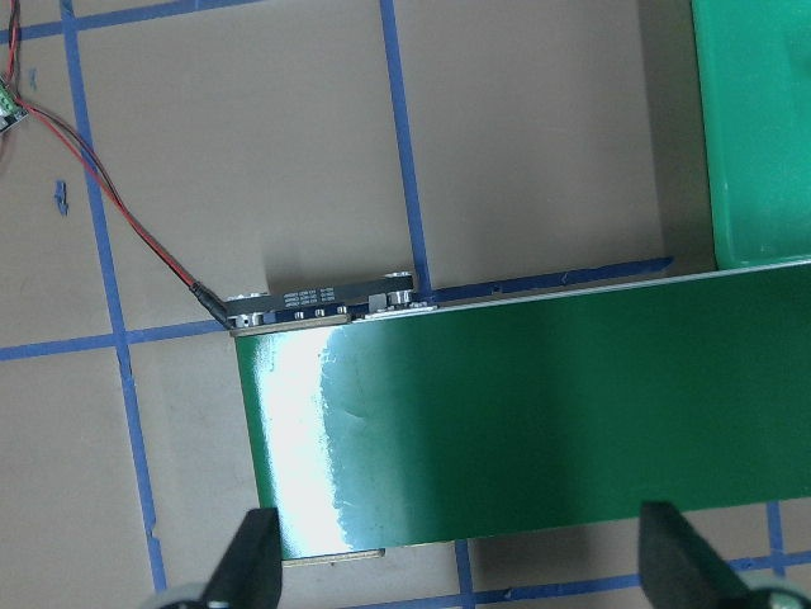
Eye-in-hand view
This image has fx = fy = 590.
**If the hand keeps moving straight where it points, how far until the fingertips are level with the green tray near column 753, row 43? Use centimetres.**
29.7 centimetres

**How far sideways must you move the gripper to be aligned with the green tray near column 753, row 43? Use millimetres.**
Right by 238 millimetres

